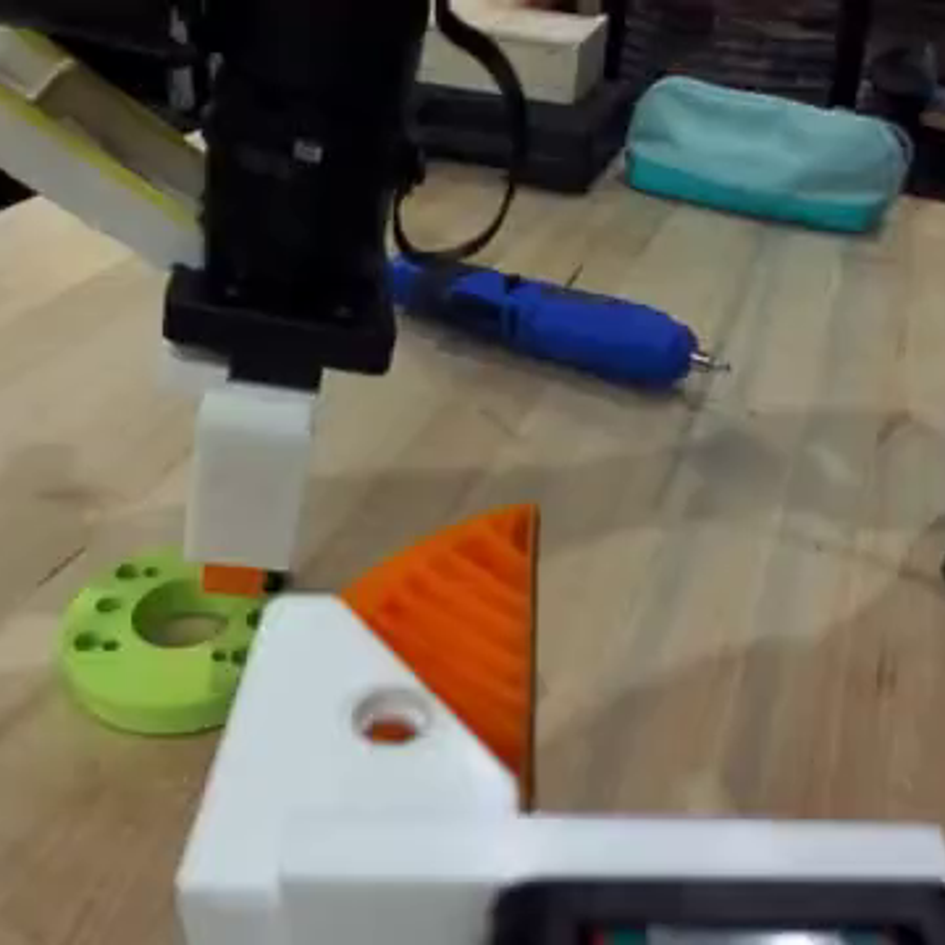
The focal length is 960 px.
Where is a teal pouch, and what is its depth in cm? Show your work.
Pixel: (744, 153)
Edges: (632, 128), (902, 184)
Size in pixels = sqrt((902 - 632)**2 + (184 - 128)**2) = 276 px
Physical size ~ 22.5 cm
Distance from the camera = focal length * physical size / size in pixels = 960 * 22.5 / 276 = 78.3 cm
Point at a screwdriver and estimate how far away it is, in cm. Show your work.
Pixel: (581, 329)
Edges: (548, 357), (565, 288)
Size in pixels = sqrt((565 - 548)**2 + (357 - 288)**2) = 71 px
Physical size ~ 4.1 cm
Distance from the camera = focal length * physical size / size in pixels = 960 * 4.1 / 71 = 55.4 cm
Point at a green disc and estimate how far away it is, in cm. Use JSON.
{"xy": [156, 639], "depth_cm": 36.5}
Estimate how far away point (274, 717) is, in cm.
10.6
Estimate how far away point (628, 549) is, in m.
0.44
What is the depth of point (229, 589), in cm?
34.6
